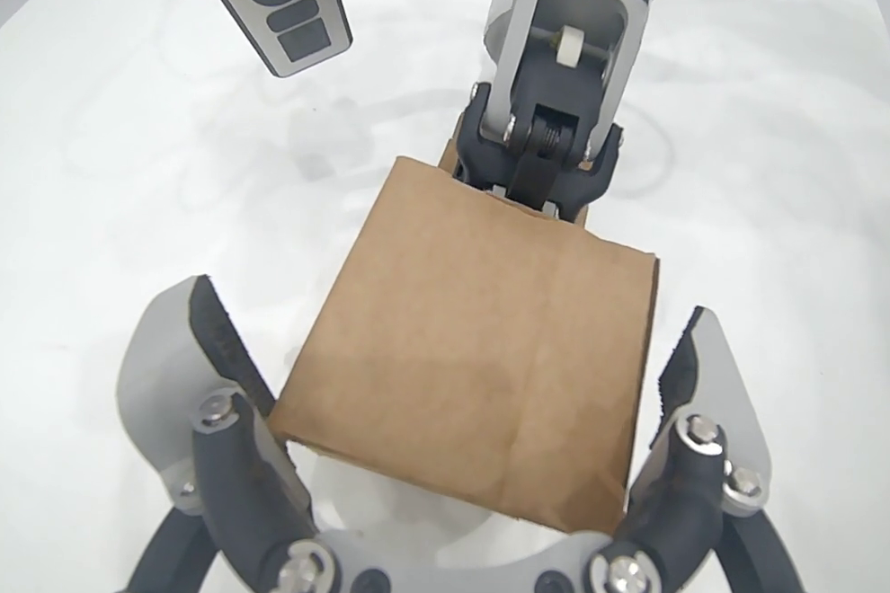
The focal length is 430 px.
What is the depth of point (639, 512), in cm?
7.2
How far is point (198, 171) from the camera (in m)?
0.195
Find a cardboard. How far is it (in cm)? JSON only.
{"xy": [471, 358], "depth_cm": 10.0}
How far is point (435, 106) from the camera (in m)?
0.234
